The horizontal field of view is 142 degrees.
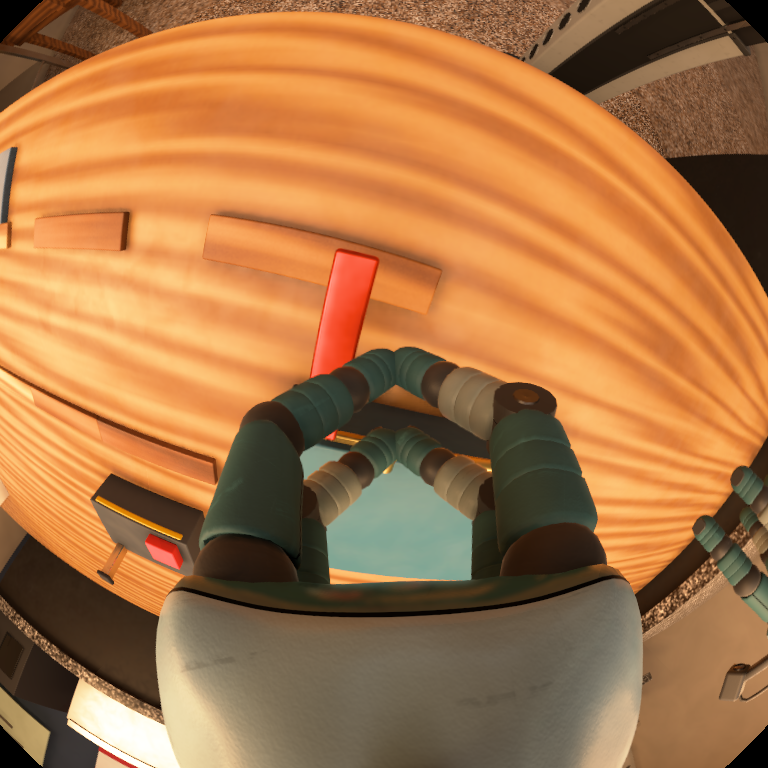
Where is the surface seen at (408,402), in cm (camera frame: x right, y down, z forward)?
(1.8, 1.3, 22.1)

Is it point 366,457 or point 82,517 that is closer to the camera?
point 366,457

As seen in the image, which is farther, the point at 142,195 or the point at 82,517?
the point at 82,517

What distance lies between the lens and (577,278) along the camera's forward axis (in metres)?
0.18

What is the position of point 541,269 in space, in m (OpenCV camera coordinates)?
(0.104, -0.076, 0.177)

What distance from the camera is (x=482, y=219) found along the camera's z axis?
6.48 inches

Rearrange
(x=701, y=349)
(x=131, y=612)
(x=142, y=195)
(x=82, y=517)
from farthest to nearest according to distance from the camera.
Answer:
(x=131, y=612)
(x=82, y=517)
(x=701, y=349)
(x=142, y=195)

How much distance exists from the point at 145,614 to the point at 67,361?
115.6cm

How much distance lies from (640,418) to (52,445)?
731mm

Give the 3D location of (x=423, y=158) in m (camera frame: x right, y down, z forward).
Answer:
(0.023, -0.133, 0.148)

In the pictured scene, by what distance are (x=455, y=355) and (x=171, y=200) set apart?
0.23m

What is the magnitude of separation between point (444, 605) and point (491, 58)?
0.26 m

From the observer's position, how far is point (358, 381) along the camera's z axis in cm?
9.7

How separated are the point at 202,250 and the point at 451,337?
178mm

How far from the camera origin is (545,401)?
73 millimetres

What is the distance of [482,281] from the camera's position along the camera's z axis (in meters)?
0.18

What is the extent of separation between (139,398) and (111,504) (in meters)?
0.14

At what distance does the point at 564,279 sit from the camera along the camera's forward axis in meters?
0.18

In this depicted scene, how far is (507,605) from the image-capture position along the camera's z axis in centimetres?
2.8

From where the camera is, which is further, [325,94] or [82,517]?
[82,517]

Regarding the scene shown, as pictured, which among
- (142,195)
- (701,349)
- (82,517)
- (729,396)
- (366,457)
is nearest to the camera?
(366,457)

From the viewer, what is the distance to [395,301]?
7.10 inches

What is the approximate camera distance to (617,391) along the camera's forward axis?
0.722 feet
